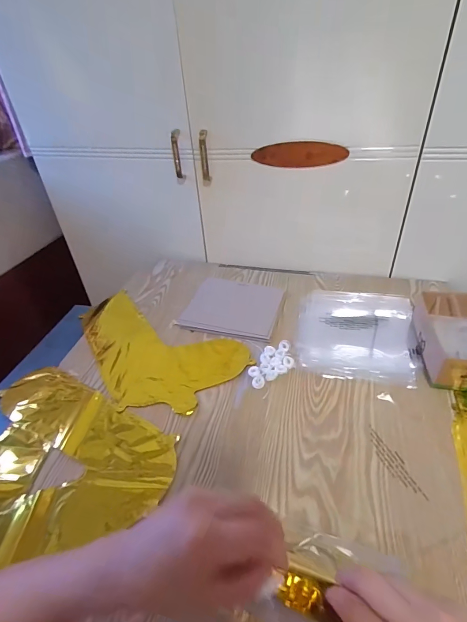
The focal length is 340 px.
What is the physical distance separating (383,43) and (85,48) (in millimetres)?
906

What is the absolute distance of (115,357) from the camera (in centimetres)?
67.3

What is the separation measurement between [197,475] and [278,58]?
75.7 centimetres

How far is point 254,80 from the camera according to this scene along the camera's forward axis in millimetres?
692

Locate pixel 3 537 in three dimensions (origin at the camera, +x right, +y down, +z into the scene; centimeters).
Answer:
(-28.5, 28.0, 42.4)

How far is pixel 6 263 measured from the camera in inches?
47.66

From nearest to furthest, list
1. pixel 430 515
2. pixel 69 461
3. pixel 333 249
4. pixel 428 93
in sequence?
pixel 430 515 → pixel 69 461 → pixel 428 93 → pixel 333 249

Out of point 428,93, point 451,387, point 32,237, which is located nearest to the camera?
point 451,387

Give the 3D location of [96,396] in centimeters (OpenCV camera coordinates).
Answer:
(-23.4, 14.7, 58.7)

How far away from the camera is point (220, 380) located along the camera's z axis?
598mm

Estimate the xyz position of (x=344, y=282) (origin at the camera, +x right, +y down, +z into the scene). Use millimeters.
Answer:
(269, -69, 834)

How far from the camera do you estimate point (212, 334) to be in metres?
0.71

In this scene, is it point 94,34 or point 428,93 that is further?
point 94,34

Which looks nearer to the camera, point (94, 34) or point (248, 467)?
point (248, 467)

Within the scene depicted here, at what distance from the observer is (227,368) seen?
616 mm

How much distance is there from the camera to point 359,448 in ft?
1.60

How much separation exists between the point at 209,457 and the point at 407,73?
0.74 metres

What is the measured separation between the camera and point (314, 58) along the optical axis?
2.171 ft

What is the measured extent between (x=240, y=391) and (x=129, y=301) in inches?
14.71

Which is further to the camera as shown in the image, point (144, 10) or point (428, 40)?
point (144, 10)

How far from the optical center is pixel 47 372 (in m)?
0.65

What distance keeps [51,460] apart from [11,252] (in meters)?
0.98

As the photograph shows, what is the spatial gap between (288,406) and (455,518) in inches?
9.64
